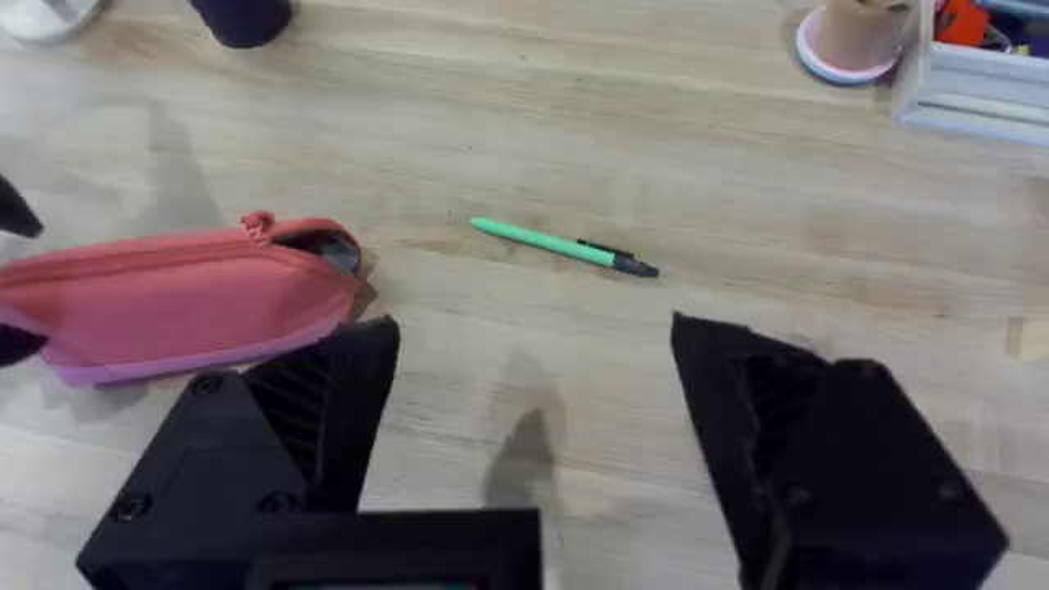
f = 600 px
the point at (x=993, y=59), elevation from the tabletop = 4.2 centimetres
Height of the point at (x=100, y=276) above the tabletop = 8.6 centimetres
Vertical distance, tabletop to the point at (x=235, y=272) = 8.2 centimetres
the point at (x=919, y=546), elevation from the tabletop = 32.7 centimetres
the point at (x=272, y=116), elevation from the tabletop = 0.0 centimetres
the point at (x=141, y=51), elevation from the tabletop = 0.0 centimetres
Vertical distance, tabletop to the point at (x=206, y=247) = 8.7 centimetres
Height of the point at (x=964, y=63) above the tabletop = 3.6 centimetres
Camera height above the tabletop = 41.4 centimetres
